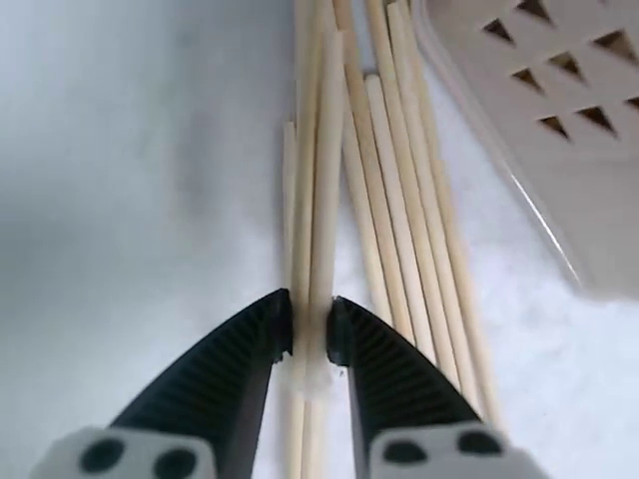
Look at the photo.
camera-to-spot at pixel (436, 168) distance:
156 mm.
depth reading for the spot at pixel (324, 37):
135 mm.
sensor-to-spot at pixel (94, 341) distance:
143 mm.
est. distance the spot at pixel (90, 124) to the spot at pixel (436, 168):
111 mm.
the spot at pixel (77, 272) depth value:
140 mm.
